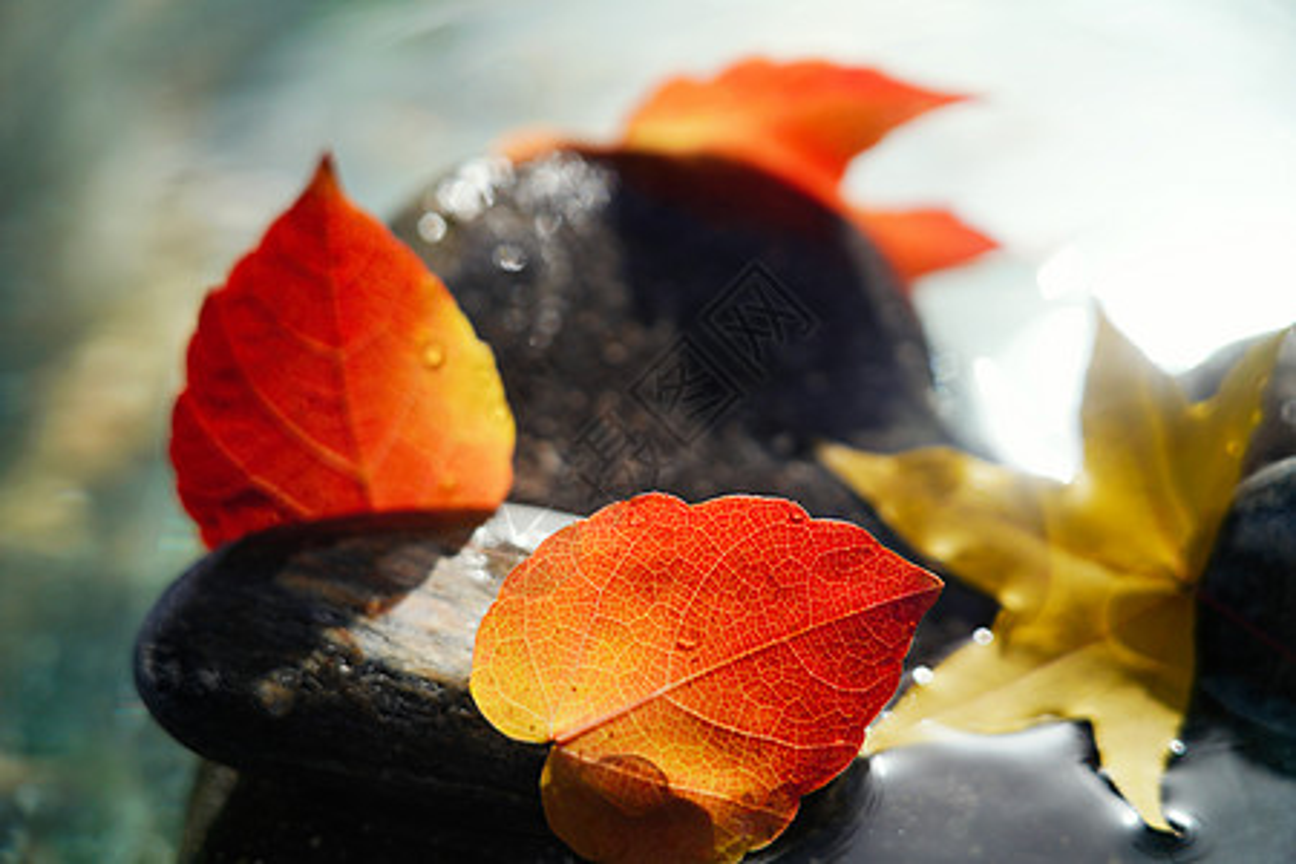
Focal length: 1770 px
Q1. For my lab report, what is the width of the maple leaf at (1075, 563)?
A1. 5.7 centimetres.

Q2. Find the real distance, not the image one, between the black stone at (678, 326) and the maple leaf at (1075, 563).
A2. 7.3 centimetres.

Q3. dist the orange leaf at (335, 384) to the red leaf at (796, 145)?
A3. 10.1 centimetres.

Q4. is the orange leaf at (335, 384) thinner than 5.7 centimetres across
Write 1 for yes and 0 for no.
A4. 1

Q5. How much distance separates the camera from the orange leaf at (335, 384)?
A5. 21.0 centimetres.

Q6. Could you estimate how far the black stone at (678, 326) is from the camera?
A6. 25.9 centimetres.

